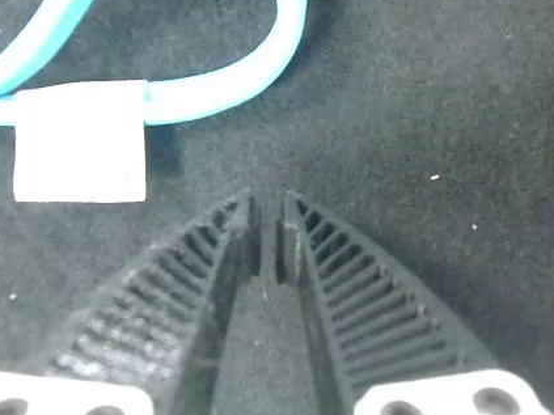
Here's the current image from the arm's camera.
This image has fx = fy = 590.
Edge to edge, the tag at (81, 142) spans 1.2 inches.
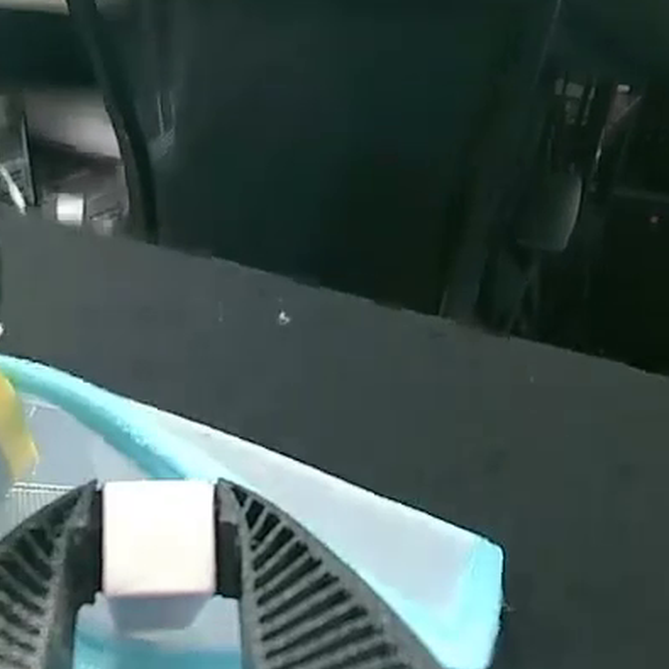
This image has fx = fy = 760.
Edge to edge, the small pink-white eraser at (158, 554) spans 0.7 inches.
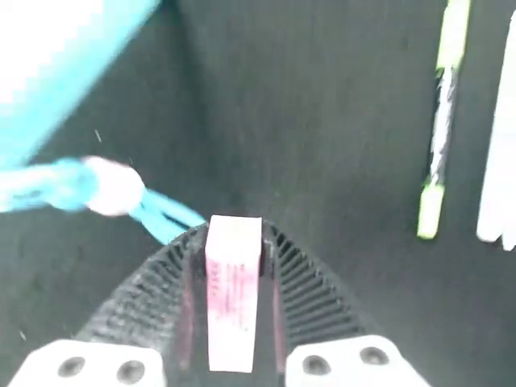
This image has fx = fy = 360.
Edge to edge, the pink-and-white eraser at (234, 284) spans 0.7 inches.
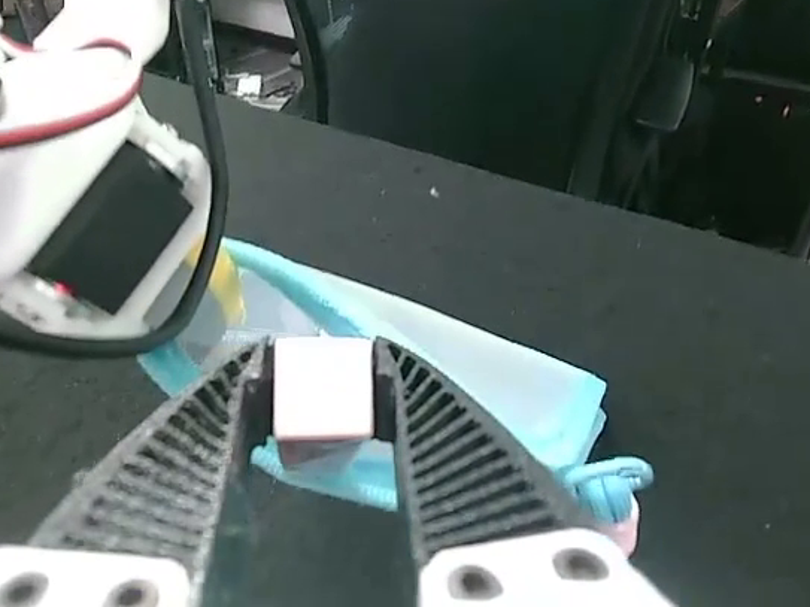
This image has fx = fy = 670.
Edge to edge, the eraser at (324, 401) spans 0.7 inches.
